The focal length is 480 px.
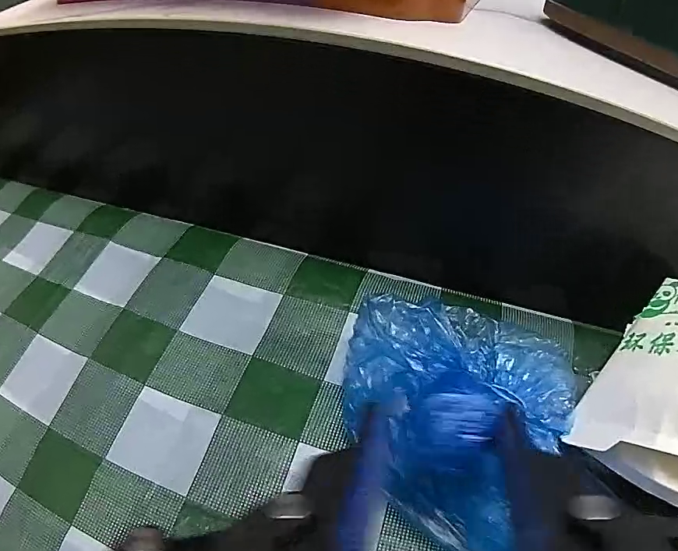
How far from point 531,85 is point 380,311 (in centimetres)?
9.2

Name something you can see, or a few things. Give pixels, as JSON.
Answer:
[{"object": "crumpled blue plastic film", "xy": [443, 365]}]

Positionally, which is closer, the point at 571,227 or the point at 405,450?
the point at 405,450

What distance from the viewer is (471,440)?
0.113 m

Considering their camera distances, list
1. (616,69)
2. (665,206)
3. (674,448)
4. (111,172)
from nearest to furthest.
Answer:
(674,448) < (665,206) < (616,69) < (111,172)

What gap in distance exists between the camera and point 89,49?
0.183m

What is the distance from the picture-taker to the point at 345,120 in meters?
0.172

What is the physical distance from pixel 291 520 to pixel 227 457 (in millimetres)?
77

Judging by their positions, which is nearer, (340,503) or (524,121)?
(340,503)

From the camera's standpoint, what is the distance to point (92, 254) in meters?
0.206

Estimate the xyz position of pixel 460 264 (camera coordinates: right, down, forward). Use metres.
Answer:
(0.050, -0.005, 0.194)

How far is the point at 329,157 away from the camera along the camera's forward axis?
0.183 meters

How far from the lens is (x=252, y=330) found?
180 millimetres

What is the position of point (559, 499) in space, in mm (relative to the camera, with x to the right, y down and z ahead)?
(37, 40, 71)

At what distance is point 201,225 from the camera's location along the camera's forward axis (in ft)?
0.739

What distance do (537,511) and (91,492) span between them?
13.3 centimetres

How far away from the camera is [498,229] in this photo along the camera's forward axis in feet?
0.588

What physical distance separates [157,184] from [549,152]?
17.4 cm
